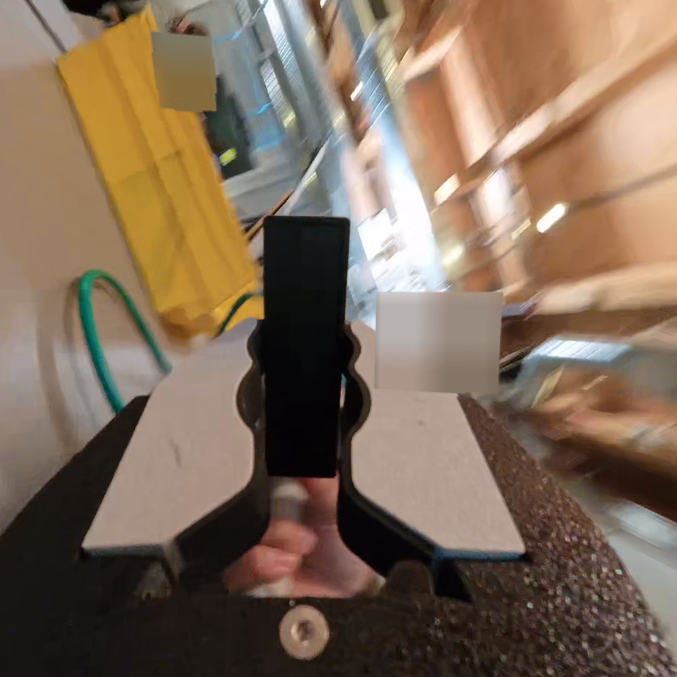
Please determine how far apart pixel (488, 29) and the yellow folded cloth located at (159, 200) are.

roughly 14 ft

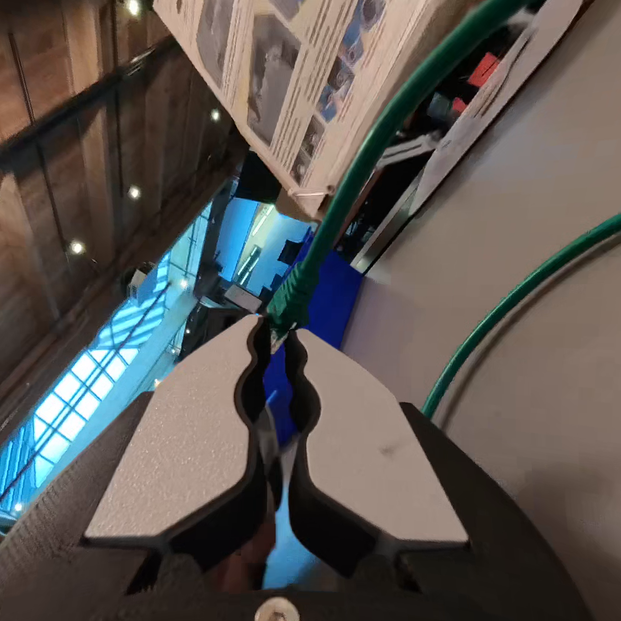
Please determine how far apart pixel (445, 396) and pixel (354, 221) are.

roughly 7 ft

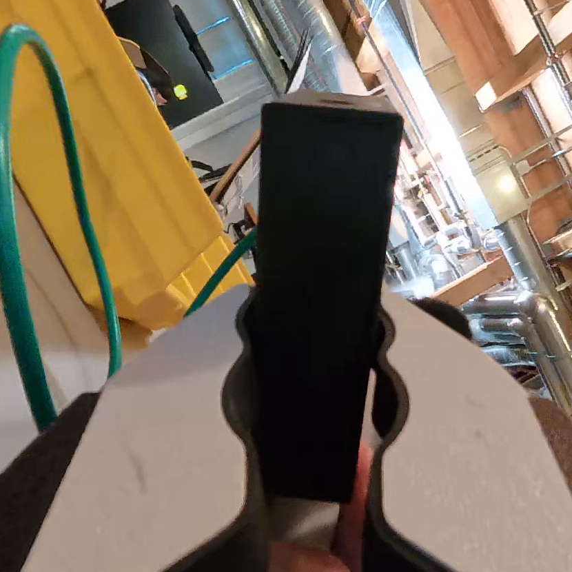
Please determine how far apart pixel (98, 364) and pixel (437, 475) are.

roughly 1 ft

